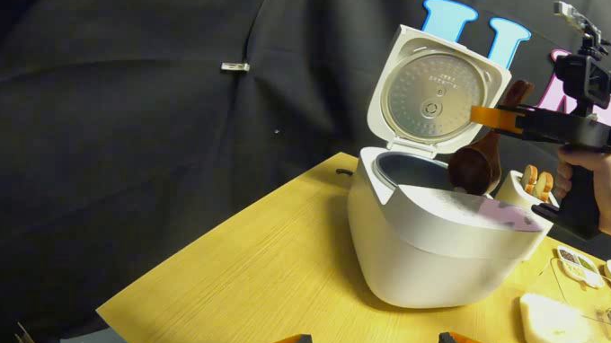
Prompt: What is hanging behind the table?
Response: A black cloth backdrop

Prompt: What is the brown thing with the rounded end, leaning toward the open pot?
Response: A wooden ladle or large spoon

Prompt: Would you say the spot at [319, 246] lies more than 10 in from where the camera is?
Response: Yes.

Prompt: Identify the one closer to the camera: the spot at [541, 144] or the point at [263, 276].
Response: point at [263, 276]

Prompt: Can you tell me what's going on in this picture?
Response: A hand holds a black gripper with an orange tip near the raised lid of a white rice cooker, which sits on a light wooden table in front of a black backdrop.

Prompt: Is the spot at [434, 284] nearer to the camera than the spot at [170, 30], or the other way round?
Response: spot at [434, 284]

